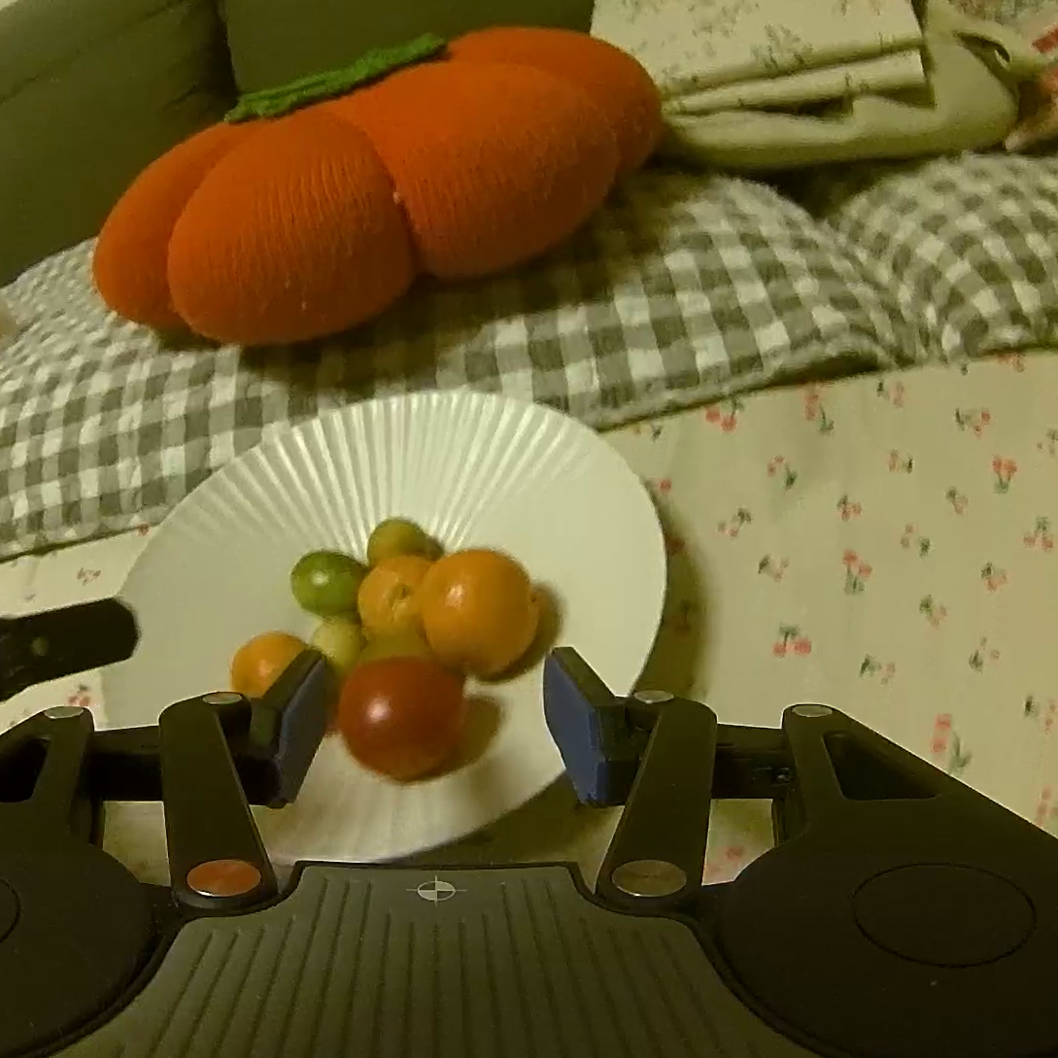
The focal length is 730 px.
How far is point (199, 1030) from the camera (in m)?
0.039
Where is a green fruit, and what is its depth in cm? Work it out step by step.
Position in the image: (326, 581)
Edges: (317, 614), (333, 552)
Size in pixels = √((333 − 317)² + (614 − 552)²) = 64 px
Real size ≈ 2.5 cm
Depth = focal length × real size ÷ size in pixels = 730 × 2.5 ÷ 64 = 28.5 cm
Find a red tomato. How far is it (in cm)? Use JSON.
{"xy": [401, 708], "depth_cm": 20.1}
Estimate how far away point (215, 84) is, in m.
0.763
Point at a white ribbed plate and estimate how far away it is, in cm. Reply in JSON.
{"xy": [488, 471], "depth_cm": 30.1}
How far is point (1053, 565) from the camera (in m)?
0.200
